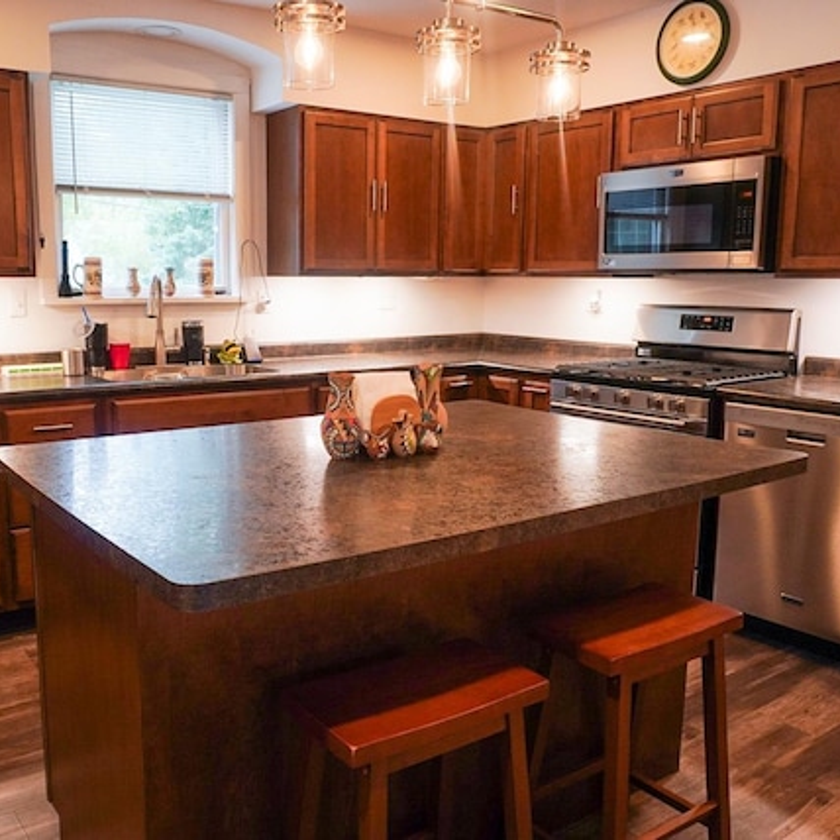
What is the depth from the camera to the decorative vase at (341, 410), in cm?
206.8
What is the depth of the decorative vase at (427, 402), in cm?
216.2
